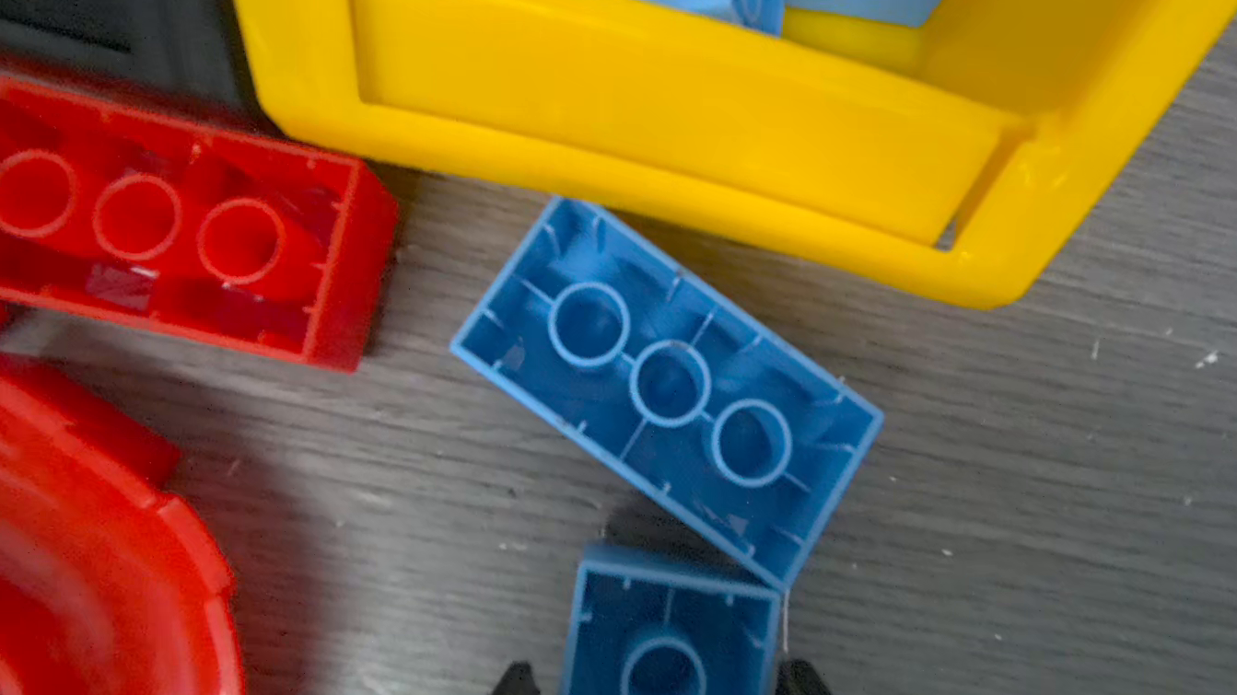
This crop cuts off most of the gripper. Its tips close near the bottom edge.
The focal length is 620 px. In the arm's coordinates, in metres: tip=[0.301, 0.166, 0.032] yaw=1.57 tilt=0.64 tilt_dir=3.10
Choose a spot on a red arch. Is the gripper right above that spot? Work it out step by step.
Red arch: pixel (38, 643)
Going straight down, the gripper lands at: (654, 647)
Offset right in the picture ≈ -0.093 m
Offset up in the picture ≈ 0.007 m
Picture right, in the arm's axes = (cos(yaw), sin(yaw)) = (cos(1.57), sin(1.57)) = (0.001, 1.000)
Picture up, in the arm's axes = (-sin(yaw), cos(yaw)) = (-1.000, 0.001)
Move = offset right × picture right + offset up × picture up = -0.093 × (0.001, 1.000) + 0.007 × (-1.000, 0.001) = (-0.007, -0.093) m
New position = tip + move = (0.301, 0.166) + (-0.007, -0.093) = (0.294, 0.073) m
Distance to move = √((-0.007)² + (-0.093)²) = 0.093 m
Lined up (within 0.02 m)? 0.093 ≥ 0.02, so no
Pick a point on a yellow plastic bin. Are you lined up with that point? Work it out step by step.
Yellow plastic bin: pixel (680, 108)
Going straight down, the gripper lands at: (654, 647)
Offset right in the picture ≈ 0.003 m
Offset up in the picture ≈ 0.079 m
Picture right, in the arm's axes = (cos(yaw), sin(yaw)) = (cos(1.57), sin(1.57)) = (0.001, 1.000)
Picture up, in the arm's axes = (-sin(yaw), cos(yaw)) = (-1.000, 0.001)
Move = offset right × picture right + offset up × picture up = 0.003 × (0.001, 1.000) + 0.079 × (-1.000, 0.001) = (-0.079, 0.003) m
New position = tip + move = (0.301, 0.166) + (-0.079, 0.003) = (0.222, 0.169) m
Distance to move = √((-0.079)² + 0.003²) = 0.079 m
Lined up (within 0.02 m)? 0.079 ≥ 0.02, so no
